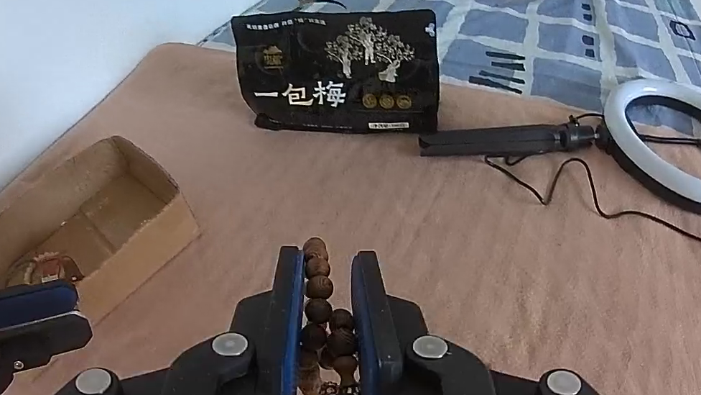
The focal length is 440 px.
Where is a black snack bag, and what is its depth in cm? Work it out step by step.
Location: (330, 71)
Endpoints: (237, 73), (438, 71)
Apparent size = √((438 − 237)² + (73 − 71)²) = 201 px
Physical size ≈ 23.6 cm
Depth = focal length × physical size / apparent size = 440 × 23.6 / 201 = 51.7 cm
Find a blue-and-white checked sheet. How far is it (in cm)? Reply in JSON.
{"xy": [562, 39], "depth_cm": 68.3}
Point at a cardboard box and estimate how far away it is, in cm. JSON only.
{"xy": [107, 208], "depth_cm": 47.4}
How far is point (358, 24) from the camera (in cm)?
45.9
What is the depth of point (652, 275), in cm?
31.3
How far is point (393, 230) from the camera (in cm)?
41.3
